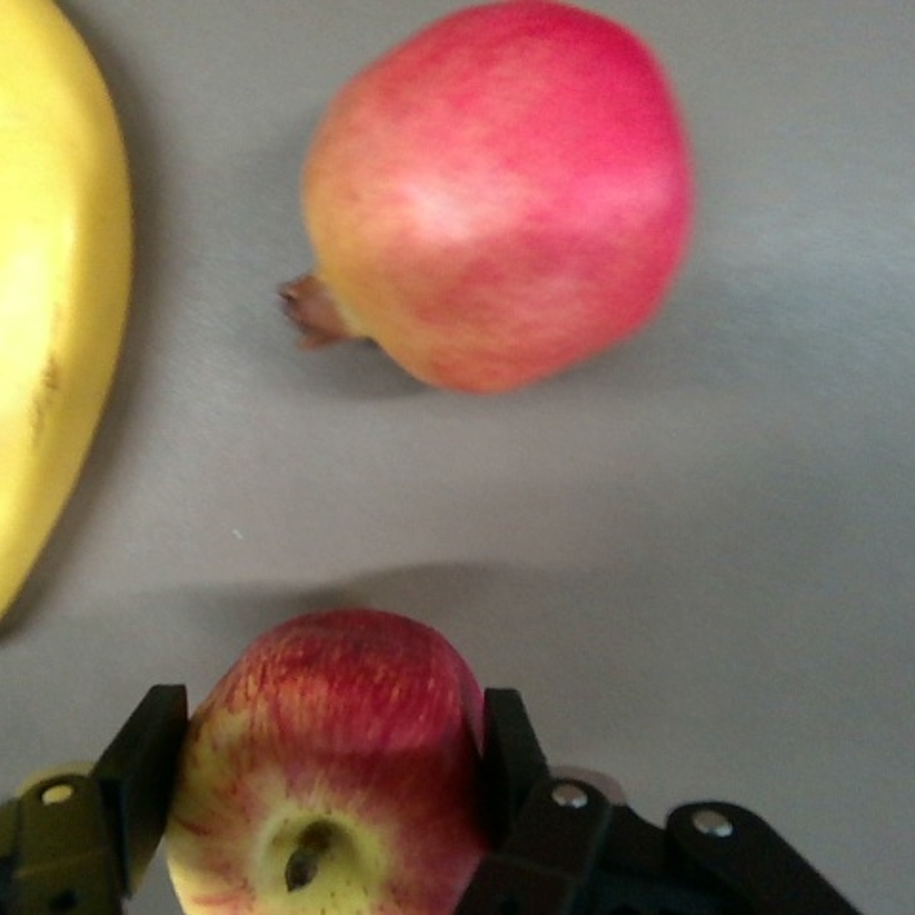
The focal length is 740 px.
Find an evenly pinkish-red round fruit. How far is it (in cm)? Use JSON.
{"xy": [498, 189], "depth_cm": 12.1}
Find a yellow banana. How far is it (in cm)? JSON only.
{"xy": [2, 323], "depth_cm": 16.1}
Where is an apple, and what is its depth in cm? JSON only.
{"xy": [326, 763], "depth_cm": 12.4}
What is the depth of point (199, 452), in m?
0.20
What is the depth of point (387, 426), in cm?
20.0
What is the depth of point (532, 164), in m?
0.12
